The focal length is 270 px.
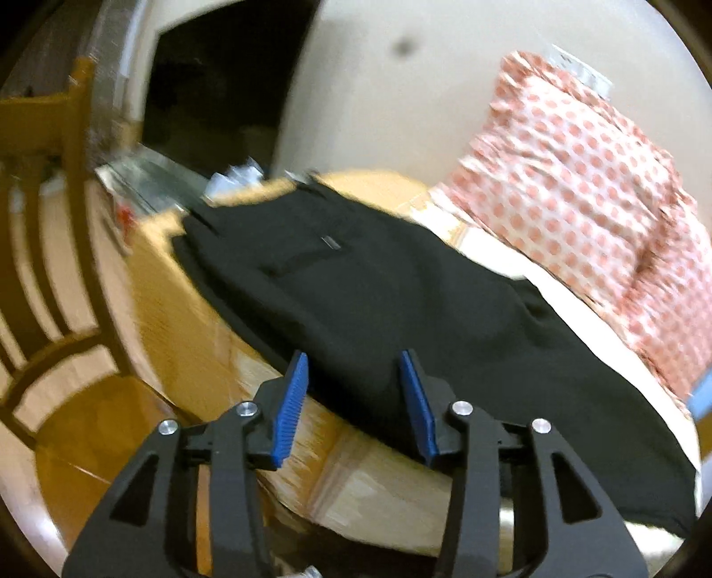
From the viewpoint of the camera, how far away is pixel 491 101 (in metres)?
0.455

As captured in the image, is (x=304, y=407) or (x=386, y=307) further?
(x=386, y=307)

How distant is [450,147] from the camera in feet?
1.836

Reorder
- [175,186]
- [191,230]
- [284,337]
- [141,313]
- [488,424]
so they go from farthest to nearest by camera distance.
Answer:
[175,186] → [141,313] → [191,230] → [284,337] → [488,424]

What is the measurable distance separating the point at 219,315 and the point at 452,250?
0.237m

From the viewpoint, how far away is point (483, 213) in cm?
47.2

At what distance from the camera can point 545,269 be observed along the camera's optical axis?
433 millimetres

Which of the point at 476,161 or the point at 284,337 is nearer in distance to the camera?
the point at 284,337

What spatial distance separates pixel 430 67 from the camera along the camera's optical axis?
47.8 centimetres

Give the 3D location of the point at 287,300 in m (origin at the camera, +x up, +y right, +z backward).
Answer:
(-0.004, -0.036, -0.146)

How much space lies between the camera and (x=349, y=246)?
0.731 ft

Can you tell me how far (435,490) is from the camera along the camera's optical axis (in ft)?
0.390

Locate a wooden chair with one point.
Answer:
(49, 249)

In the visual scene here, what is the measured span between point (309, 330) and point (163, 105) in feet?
3.881

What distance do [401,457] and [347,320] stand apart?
0.082m

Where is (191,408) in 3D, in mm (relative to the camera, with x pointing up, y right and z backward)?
(-184, -257, -350)

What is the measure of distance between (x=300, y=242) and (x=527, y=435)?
0.618ft

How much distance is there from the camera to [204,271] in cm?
16.4
